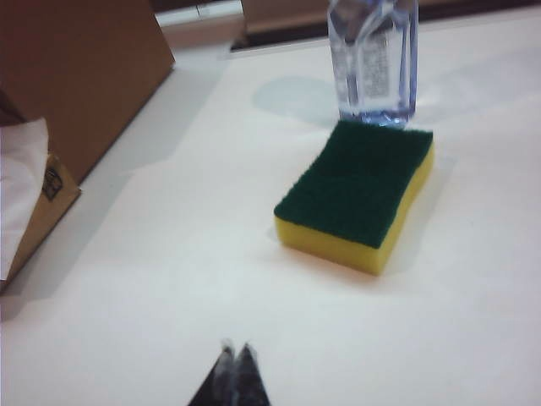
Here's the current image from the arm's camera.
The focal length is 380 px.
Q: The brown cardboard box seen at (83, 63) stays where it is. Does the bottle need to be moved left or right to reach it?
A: left
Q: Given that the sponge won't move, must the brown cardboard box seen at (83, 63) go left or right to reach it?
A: right
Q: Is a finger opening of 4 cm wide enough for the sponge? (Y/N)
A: N
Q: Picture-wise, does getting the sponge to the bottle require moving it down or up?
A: up
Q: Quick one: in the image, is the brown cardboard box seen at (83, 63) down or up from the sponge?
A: up
